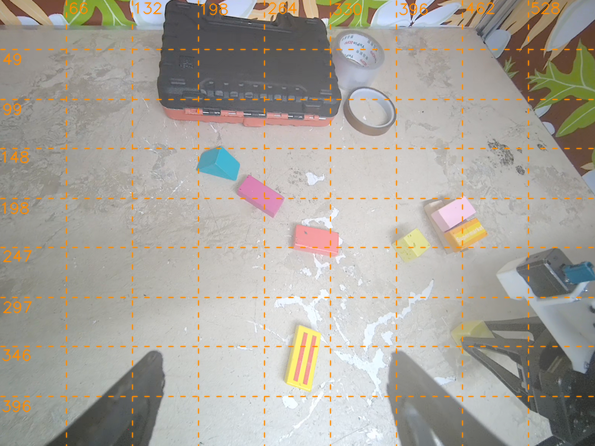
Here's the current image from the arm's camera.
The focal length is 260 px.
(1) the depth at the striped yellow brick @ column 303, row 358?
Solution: 28.8 cm
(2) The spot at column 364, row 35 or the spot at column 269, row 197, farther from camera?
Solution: The spot at column 364, row 35
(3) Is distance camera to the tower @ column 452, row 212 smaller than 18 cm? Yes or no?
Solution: No
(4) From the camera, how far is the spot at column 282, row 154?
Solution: 40.1 cm
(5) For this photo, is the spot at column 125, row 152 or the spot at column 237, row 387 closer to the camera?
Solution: The spot at column 237, row 387
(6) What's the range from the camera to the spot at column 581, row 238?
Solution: 48.4 cm
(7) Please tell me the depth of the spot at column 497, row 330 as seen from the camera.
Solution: 32.7 cm
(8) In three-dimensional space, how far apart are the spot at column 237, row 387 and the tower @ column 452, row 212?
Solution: 36.3 cm
